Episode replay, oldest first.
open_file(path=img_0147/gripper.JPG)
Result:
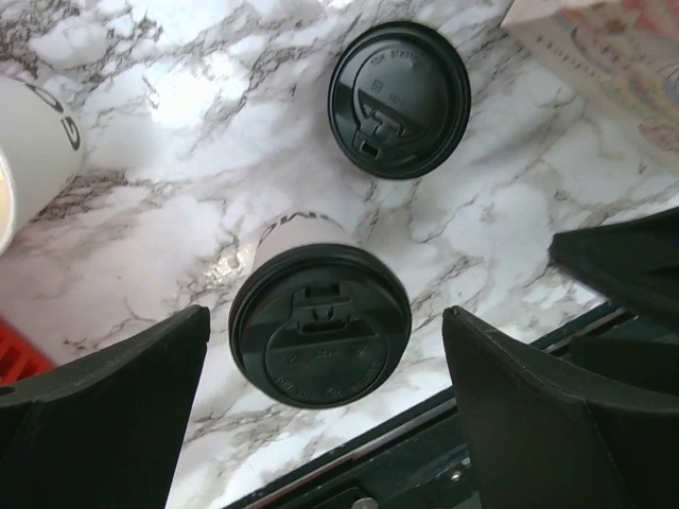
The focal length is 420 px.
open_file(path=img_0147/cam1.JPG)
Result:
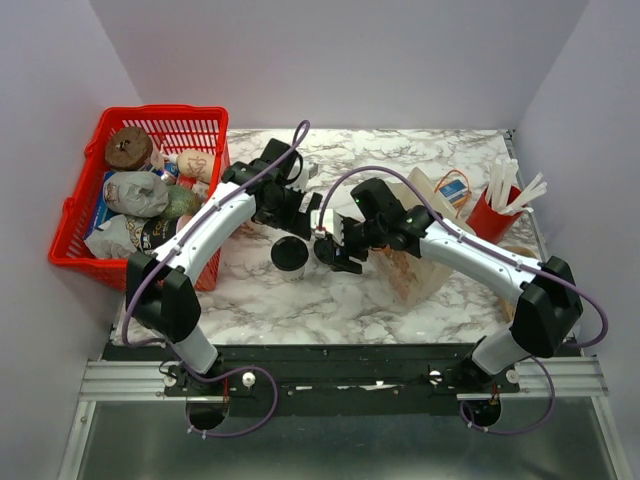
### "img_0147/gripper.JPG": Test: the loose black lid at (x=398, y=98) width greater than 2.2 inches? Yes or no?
yes

